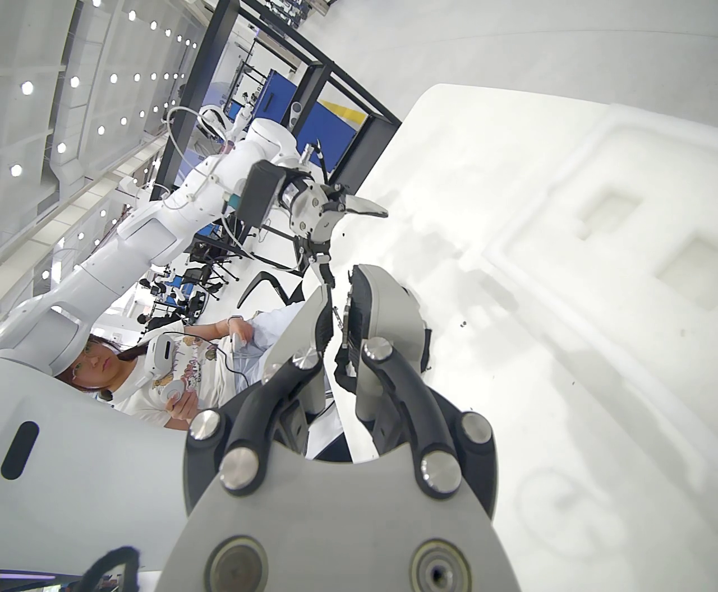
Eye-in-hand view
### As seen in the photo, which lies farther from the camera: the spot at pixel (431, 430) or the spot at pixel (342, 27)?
the spot at pixel (342, 27)

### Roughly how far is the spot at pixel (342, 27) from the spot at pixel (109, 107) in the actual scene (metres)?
about 4.155 m

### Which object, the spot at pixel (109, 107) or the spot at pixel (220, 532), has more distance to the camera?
the spot at pixel (109, 107)

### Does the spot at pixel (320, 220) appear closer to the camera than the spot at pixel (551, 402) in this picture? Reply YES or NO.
NO

